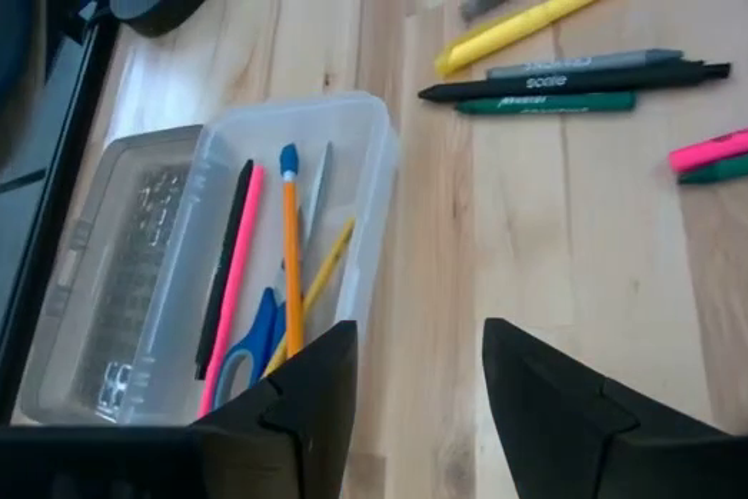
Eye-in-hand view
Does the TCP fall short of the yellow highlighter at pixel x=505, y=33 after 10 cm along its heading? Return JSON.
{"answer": true}

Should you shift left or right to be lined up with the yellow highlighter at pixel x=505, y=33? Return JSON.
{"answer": "right"}

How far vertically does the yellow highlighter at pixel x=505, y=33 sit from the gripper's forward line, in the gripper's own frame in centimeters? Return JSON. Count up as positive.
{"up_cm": 8.6}

